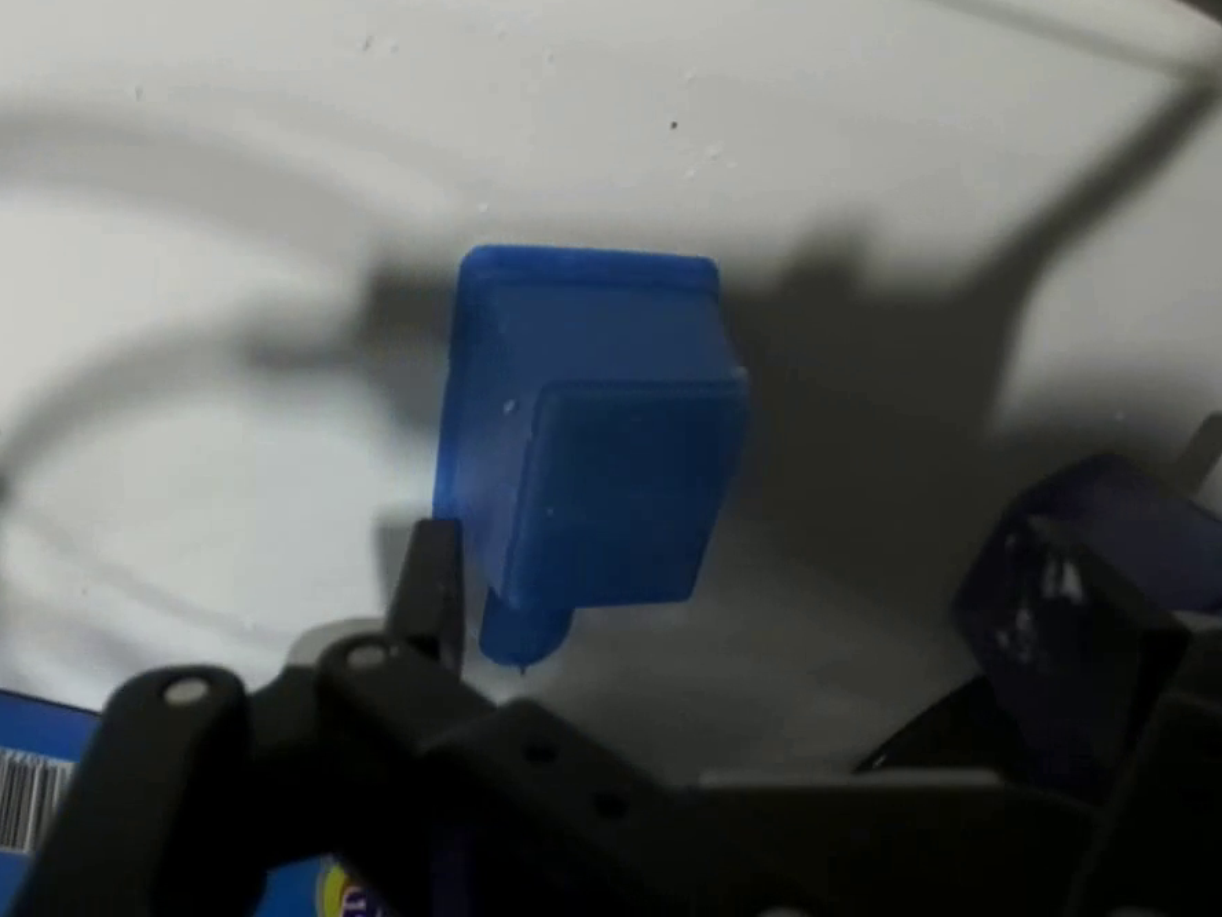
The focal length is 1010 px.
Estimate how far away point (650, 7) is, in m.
0.202
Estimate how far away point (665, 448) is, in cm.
19.3
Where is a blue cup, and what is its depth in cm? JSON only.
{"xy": [607, 457], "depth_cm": 19.0}
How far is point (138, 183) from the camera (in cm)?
19.4
